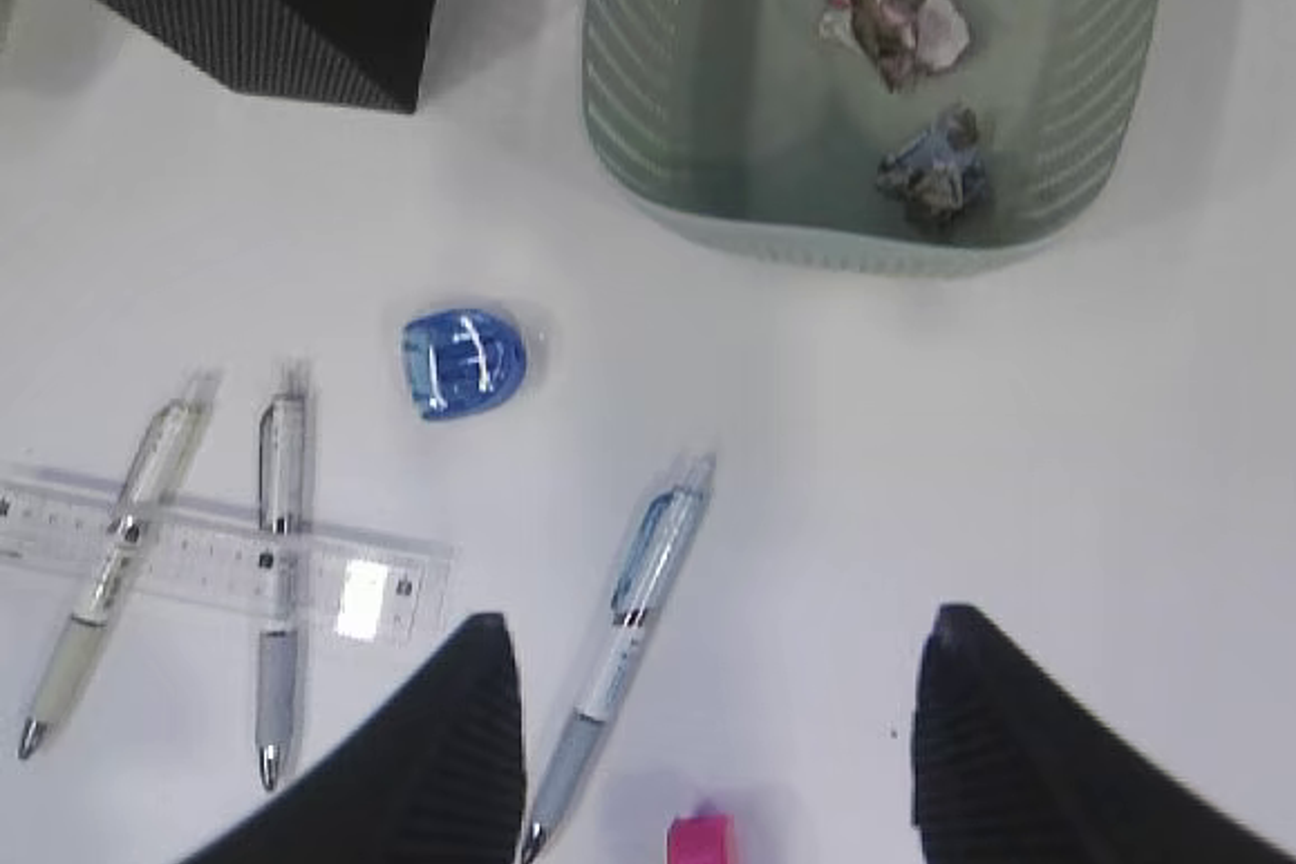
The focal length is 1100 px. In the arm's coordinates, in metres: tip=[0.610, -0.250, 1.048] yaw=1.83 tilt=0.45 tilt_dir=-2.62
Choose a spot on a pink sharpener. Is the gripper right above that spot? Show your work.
Pink sharpener: pixel (699, 842)
Going straight down, the gripper lands at: (789, 489)
Error right in the picture ≈ -0.027 m
Error up in the picture ≈ -0.108 m
Picture right, in the arm's axes = (cos(yaw), sin(yaw)) = (cos(1.83), sin(1.83)) = (-0.256, 0.967)
Picture up, in the arm's axes = (-sin(yaw), cos(yaw)) = (-0.967, -0.256)
Move = error right × picture right + error up × picture up = -0.027 × (-0.256, 0.967) + (-0.108) × (-0.967, -0.256) = (0.111, 0.002) m
Target = tip + move = (0.610, -0.250) + (0.111, 0.002) = (0.721, -0.248) m
Distance to move = √(0.111² + 0.002²) = 0.111 m
Lined up (within 0.02 m)? 0.111 ≥ 0.02, so no
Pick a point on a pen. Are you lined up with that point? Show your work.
Pen: pixel (674, 518)
Going straight down, the gripper lands at: (789, 489)
Error right in the picture ≈ -0.039 m
Error up in the picture ≈ -0.009 m
Picture right, in the arm's axes = (cos(yaw), sin(yaw)) = (cos(1.83), sin(1.83)) = (-0.256, 0.967)
Picture up, in the arm's axes = (-sin(yaw), cos(yaw)) = (-0.967, -0.256)
Move = error right × picture right + error up × picture up = -0.039 × (-0.256, 0.967) + (-0.009) × (-0.967, -0.256) = (0.019, -0.035) m
Target = tip + move = (0.610, -0.250) + (0.019, -0.035) = (0.629, -0.285) m
Distance to move = √(0.019² + (-0.035)²) = 0.040 m
Lined up (within 0.02 m)? 0.040 ≥ 0.02, so no
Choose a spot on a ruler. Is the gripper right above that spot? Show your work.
Ruler: pixel (374, 587)
Going straight down, the gripper lands at: (789, 489)
Error right in the picture ≈ -0.146 m
Error up in the picture ≈ -0.034 m
Picture right, in the arm's axes = (cos(yaw), sin(yaw)) = (cos(1.83), sin(1.83)) = (-0.256, 0.967)
Picture up, in the arm's axes = (-sin(yaw), cos(yaw)) = (-0.967, -0.256)
Move = error right × picture right + error up × picture up = -0.146 × (-0.256, 0.967) + (-0.034) × (-0.967, -0.256) = (0.070, -0.132) m
Target = tip + move = (0.610, -0.250) + (0.070, -0.132) = (0.680, -0.382) m
Distance to move = √(0.070² + (-0.132)²) = 0.149 m
Lined up (within 0.02 m)? 0.149 ≥ 0.02, so no
